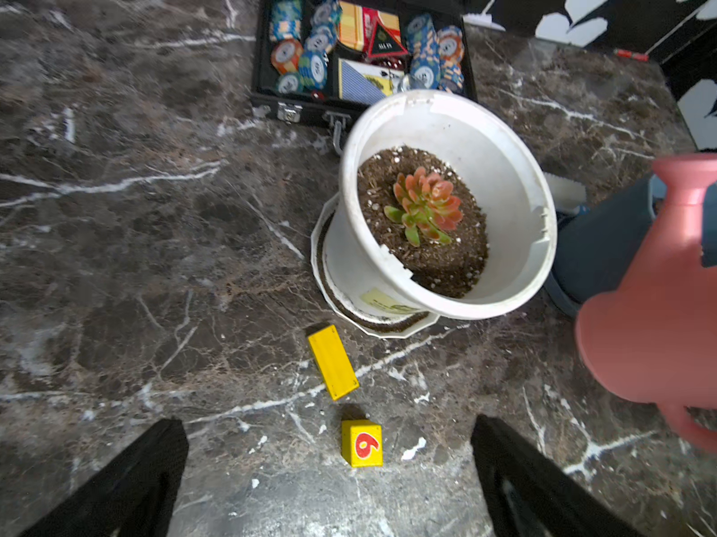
[request] camera to the wide round white plastic pot at (525, 185) distance pls
(in cm) Just the number.
[reply] 25.3
[request] The spot at (212, 210) is how far from the camera (cm)? Just the number.
[reply] 30.0
[request] Which is further off, the spot at (495, 432) or the small spiky orange-and-green succulent at (425, 205)?
[reply] small spiky orange-and-green succulent at (425, 205)
[request] Distance of the spot at (367, 81) from the lens (cm)? Just the number.
[reply] 37.6
[request] what is distance between the wide round white plastic pot at (525, 185) and the small spiky orange-and-green succulent at (425, 205)
(in cm) Just the number.
[reply] 8.1
[request] What depth would a depth sensor at the camera report for the spot at (122, 416) (cm)? Just the number.
[reply] 23.3
[request] Depth reading at the spot at (335, 252) (cm)? Just the number.
[reply] 27.8
[request] In this picture, how far from the camera is the spot at (353, 504) (cm)? Just the number.
[reply] 27.4
